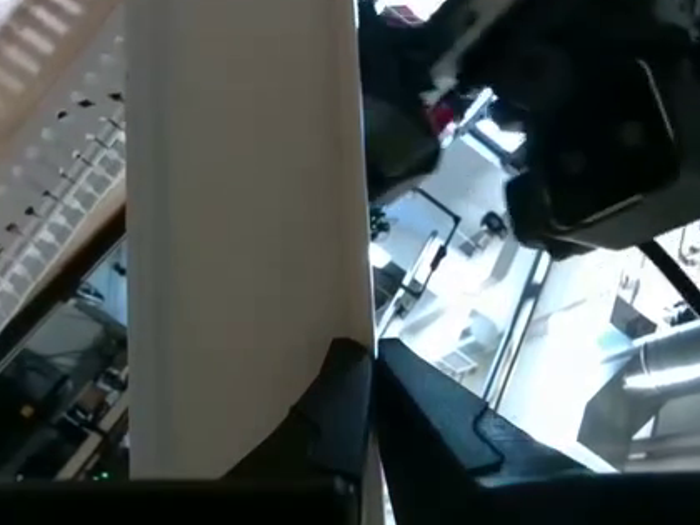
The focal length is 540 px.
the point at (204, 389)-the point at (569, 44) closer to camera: the point at (204, 389)
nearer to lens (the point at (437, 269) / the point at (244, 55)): the point at (244, 55)
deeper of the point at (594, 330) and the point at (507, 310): the point at (507, 310)
